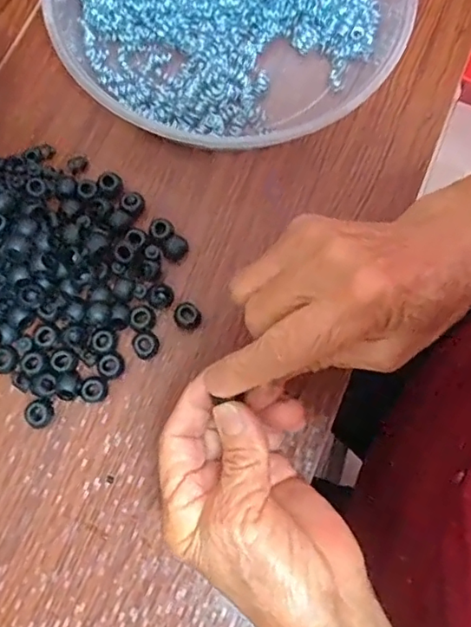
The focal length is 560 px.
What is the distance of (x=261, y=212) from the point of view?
13.75 inches

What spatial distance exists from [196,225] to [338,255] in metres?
0.14

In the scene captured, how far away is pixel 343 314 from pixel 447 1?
29.8 centimetres

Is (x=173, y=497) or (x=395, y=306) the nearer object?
(x=395, y=306)

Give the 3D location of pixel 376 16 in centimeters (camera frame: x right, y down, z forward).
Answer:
(9.2, -19.7, 35.8)

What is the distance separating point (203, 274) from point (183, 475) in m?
0.12

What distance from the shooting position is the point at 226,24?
353 mm

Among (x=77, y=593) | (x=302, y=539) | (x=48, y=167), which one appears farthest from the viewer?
(x=48, y=167)

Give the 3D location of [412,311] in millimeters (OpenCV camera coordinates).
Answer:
(70, -2, 225)

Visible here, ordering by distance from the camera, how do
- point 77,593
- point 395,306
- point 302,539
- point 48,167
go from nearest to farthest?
1. point 395,306
2. point 302,539
3. point 77,593
4. point 48,167

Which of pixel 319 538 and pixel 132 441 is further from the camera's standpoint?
pixel 132 441

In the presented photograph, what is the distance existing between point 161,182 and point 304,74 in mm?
135

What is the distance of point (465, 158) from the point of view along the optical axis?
1.04 metres

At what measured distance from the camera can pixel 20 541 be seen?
30.7 cm

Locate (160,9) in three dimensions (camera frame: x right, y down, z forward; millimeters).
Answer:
(-49, -200, 350)

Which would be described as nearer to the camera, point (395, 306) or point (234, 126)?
point (395, 306)

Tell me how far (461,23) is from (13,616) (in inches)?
18.02

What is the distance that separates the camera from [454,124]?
1002mm

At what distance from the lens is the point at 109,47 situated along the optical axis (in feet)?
1.16

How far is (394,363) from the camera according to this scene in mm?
243

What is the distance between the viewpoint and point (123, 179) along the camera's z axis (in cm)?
34.3

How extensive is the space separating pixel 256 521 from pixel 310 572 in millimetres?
31

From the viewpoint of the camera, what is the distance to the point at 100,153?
34.7 centimetres
